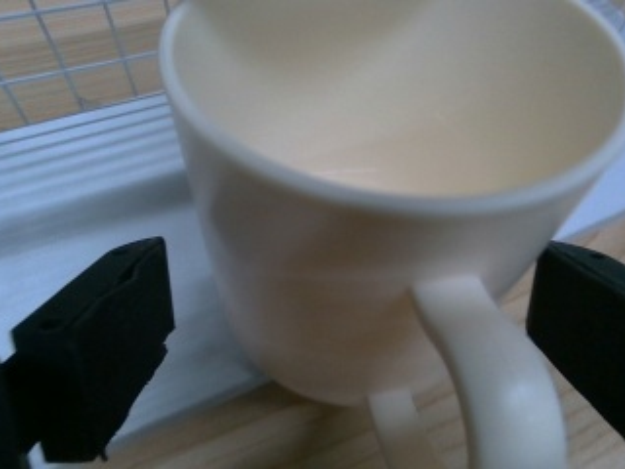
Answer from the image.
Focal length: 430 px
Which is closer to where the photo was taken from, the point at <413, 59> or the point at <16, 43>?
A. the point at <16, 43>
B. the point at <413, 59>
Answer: B
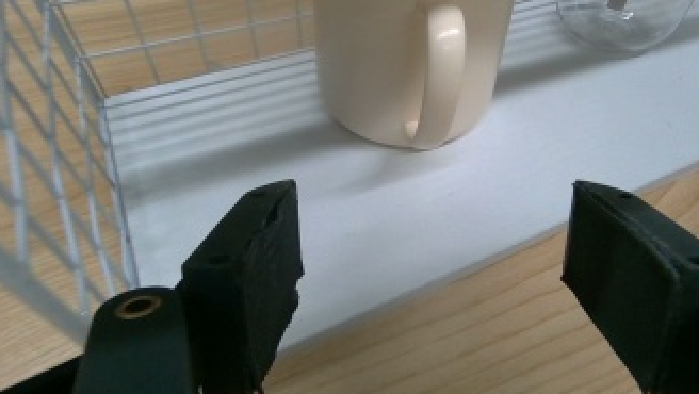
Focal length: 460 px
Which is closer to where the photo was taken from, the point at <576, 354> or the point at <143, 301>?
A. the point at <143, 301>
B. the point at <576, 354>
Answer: A
